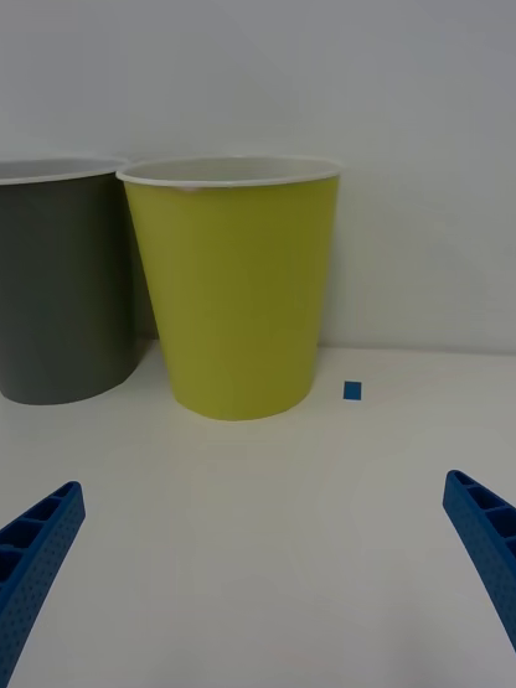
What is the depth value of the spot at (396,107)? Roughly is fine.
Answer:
20 inches.
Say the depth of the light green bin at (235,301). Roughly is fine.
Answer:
16 inches.
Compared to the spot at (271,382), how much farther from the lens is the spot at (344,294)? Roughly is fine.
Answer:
5 inches.
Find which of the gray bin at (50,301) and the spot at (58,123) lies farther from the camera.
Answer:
The spot at (58,123).
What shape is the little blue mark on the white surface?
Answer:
It looks like a small square.
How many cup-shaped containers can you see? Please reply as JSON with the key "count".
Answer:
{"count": 2}
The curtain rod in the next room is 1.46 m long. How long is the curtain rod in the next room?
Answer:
1.46 m long
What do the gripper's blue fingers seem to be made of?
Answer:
Plastic, by the look of it
